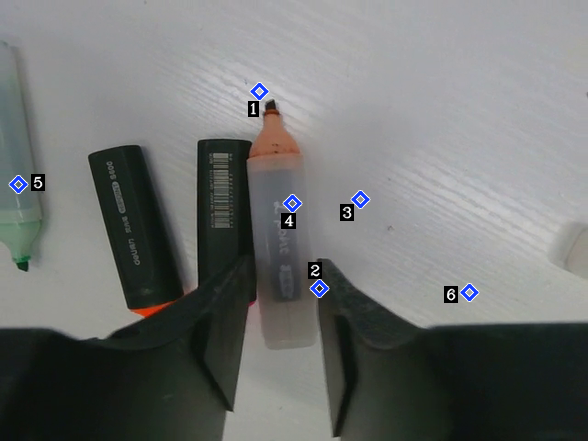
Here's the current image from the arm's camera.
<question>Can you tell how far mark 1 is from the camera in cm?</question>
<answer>roughly 15.7 cm</answer>
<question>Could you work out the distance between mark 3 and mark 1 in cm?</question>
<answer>roughly 6.6 cm</answer>
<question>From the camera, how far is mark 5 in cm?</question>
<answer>roughly 16.3 cm</answer>
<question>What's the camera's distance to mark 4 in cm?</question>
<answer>roughly 14.8 cm</answer>
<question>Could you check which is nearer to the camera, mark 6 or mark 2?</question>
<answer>mark 2</answer>
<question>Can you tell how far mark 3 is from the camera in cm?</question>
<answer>roughly 16.5 cm</answer>
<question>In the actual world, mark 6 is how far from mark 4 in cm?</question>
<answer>roughly 9.7 cm</answer>
